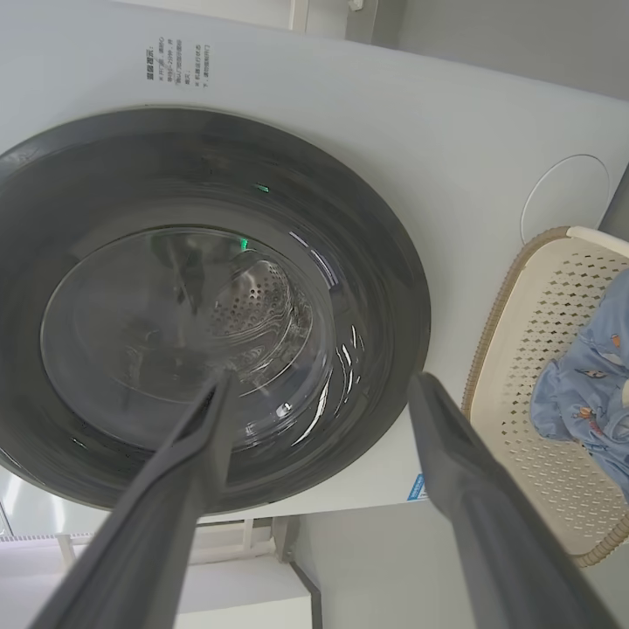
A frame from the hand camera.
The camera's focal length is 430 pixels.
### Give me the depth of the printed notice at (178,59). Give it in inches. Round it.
The printed notice at (178,59) sits about 12 in away.

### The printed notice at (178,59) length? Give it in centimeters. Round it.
Best guess, 5 cm.

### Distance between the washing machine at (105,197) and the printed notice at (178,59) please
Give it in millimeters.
They're about 118 mm apart.

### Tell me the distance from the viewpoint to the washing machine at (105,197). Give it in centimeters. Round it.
I'd say 33 cm.

